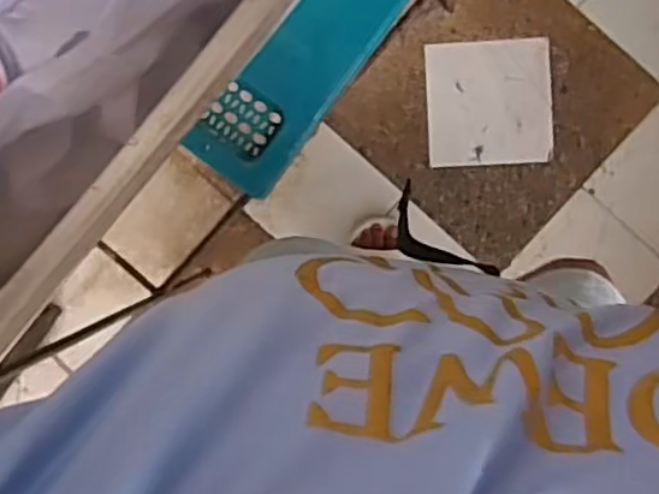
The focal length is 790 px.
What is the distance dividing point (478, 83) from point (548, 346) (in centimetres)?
106.8

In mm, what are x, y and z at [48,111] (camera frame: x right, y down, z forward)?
(-182, -88, 515)

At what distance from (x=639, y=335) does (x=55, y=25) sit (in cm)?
41.8

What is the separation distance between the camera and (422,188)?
1270 millimetres

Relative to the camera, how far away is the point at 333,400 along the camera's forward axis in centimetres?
21.7

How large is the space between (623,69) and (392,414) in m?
1.16

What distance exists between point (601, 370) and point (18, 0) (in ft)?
1.42

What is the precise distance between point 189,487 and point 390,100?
112.6 centimetres

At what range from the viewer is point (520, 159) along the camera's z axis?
4.118ft

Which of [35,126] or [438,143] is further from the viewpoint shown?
[438,143]

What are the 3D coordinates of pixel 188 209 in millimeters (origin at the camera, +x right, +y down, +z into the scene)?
(-229, -61, 1291)

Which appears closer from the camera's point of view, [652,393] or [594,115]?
[652,393]

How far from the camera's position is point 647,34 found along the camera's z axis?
124.1cm

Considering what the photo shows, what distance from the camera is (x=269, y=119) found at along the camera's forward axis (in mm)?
1013

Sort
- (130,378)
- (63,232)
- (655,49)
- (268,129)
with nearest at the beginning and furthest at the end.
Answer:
(130,378)
(63,232)
(268,129)
(655,49)

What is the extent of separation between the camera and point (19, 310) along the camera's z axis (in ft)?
1.56

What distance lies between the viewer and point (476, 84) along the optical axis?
1.25 meters

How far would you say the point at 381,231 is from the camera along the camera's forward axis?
126.6cm

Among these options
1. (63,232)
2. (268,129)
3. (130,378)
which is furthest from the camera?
(268,129)

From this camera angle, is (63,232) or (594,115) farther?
(594,115)

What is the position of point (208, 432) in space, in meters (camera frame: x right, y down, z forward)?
(-0.030, 0.046, 0.200)

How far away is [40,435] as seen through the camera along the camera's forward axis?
0.613 feet

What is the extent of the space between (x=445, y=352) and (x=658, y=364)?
64mm
